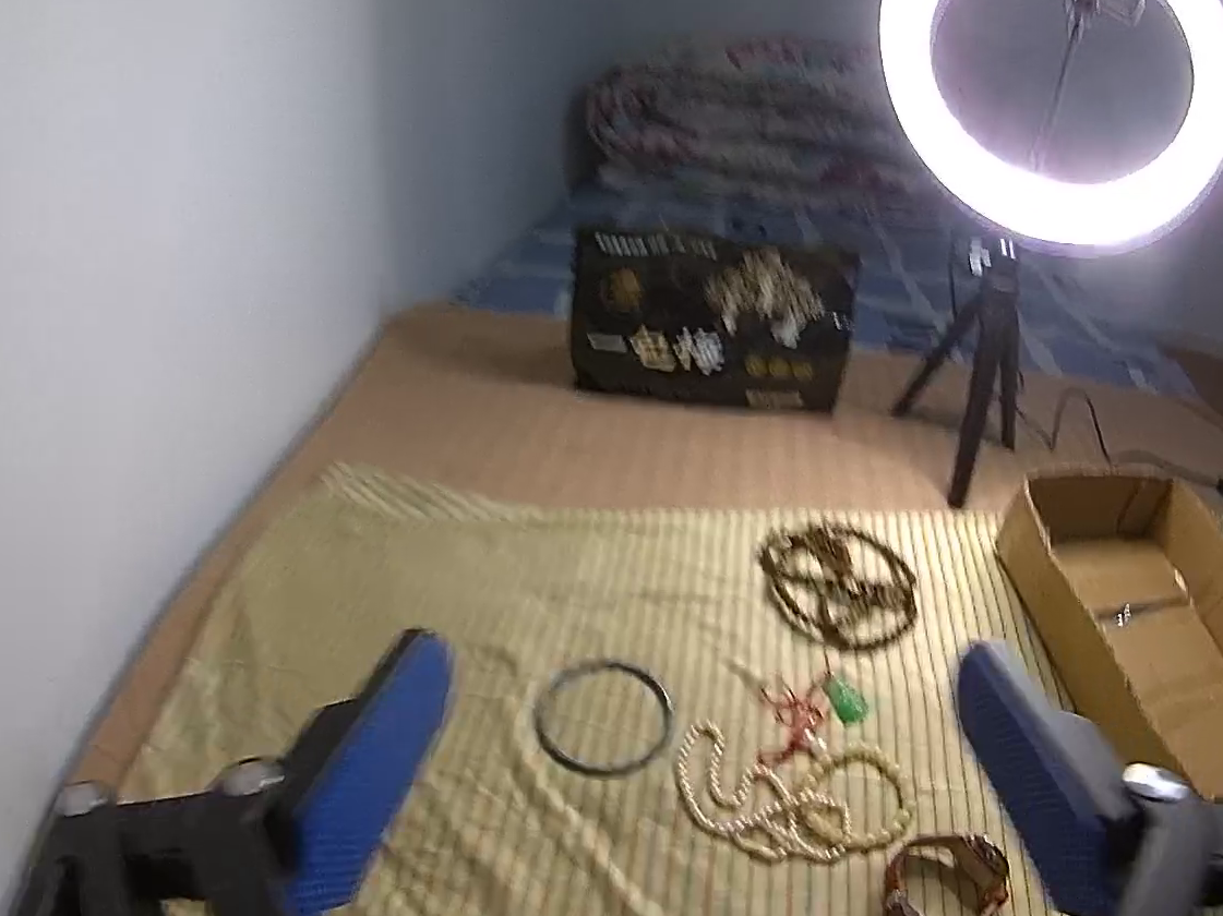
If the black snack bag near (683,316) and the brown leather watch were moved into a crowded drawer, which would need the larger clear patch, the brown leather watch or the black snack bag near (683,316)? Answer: the black snack bag
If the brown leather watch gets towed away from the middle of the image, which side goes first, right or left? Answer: right
